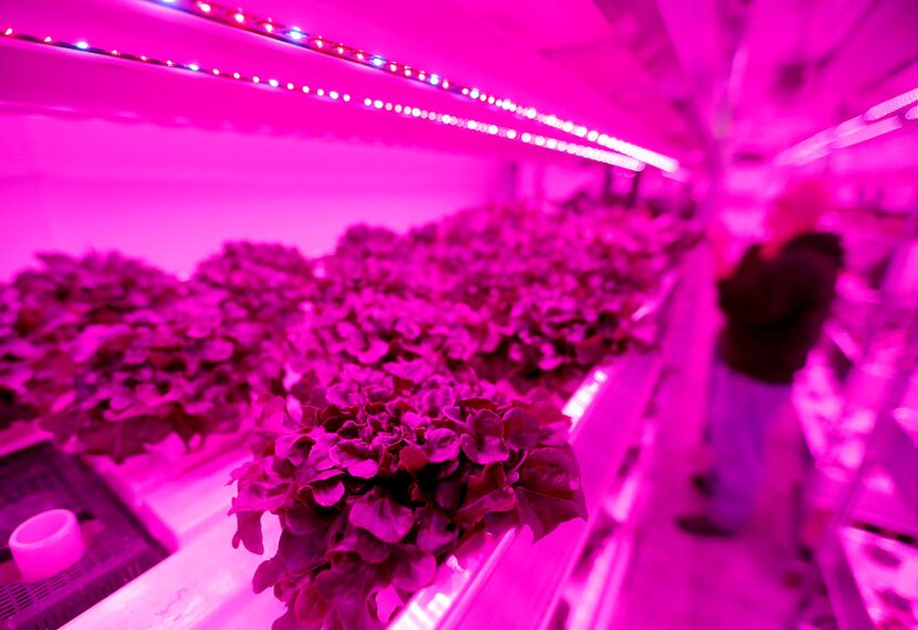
The longest measurement of the dark hooded jacket near (778, 306) is around 0.71 m.
Edge to edge, the shoe near (701, 526) spans 0.11 m.
Checking the light colored pants against the dark hooded jacket near (778, 306), the one with less depth is the dark hooded jacket.
The length of the shoe near (701, 526) is about 0.30 m.
Measured across, the dark hooded jacket near (778, 306) comes to 0.47 m.
At full length, the person in dark jacket near (763, 346) measures close to 1.70 m.
